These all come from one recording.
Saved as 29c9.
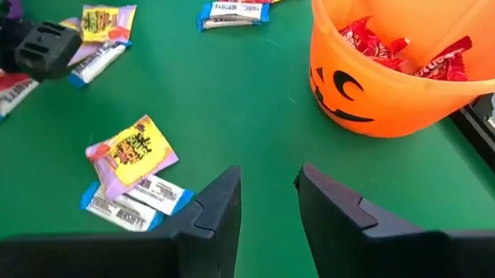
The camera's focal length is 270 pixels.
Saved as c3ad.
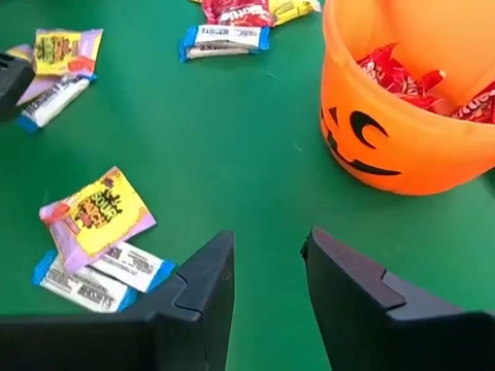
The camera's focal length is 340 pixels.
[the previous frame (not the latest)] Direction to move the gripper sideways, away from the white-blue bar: right.
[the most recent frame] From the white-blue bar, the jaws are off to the right as seen in the photo.
